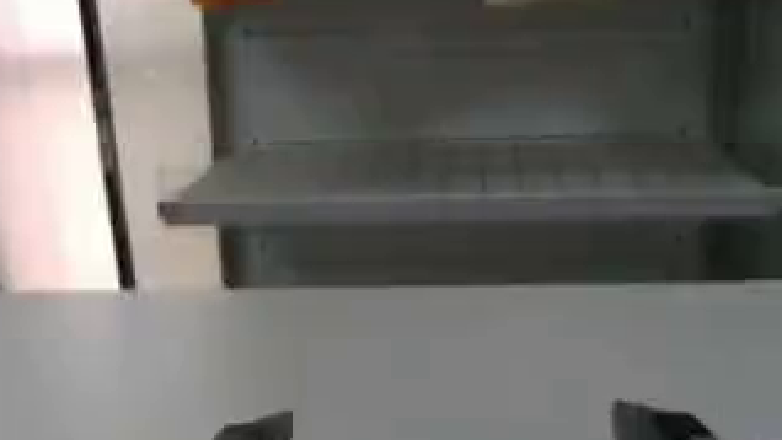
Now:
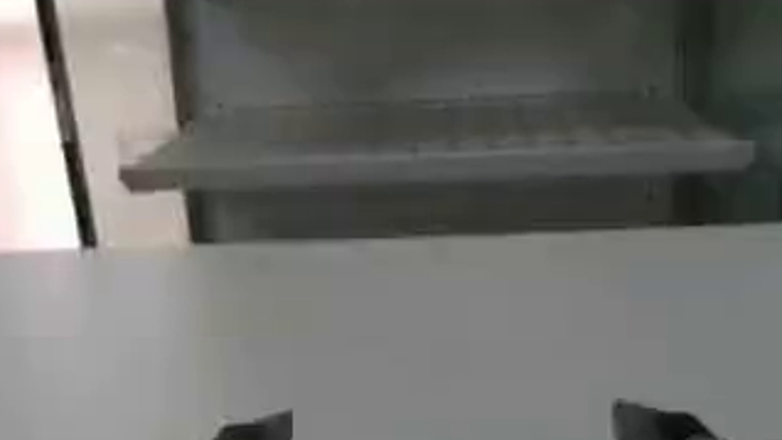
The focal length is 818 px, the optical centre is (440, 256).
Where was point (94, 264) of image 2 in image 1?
[129, 305]
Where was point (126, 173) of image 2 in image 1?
[164, 207]
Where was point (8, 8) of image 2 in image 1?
[56, 43]
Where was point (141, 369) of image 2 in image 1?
[187, 408]
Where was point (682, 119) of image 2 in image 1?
[711, 164]
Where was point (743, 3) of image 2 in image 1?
[774, 51]
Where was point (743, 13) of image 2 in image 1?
[774, 61]
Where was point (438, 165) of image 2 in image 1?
[469, 206]
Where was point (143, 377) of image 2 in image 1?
[189, 416]
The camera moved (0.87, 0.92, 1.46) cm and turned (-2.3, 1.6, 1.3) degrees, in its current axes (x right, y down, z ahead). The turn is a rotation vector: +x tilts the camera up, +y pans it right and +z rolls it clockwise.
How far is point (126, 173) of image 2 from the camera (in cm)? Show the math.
Match in image 1: (164, 207)
Lens distortion: small
Without the rotation = (164, 207) rotated by (2.3, -1.6, -1.3) degrees = (136, 180)
Disparity in x = 136 - 126 = 10 px
Pixels from centre = 136 - 440 = -304 px
Depth = (focal length * move right - pixels from centre * move ahead) / disparity = (818 * 0.87 - (-304) * 1.46) / 10 = (711.66 - (-443.84)) / 10 = 1155.5 / 10 = 115.5 cm
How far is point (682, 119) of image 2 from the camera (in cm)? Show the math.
Match in image 1: (711, 164)
Lens distortion: small
Without the rotation = (711, 164) rotated by (2.3, -1.6, -1.3) degrees = (685, 126)
Disparity in y = 126 - 119 = 7 px, too small to triangulate
Estimated depth ~ 130.0 cm
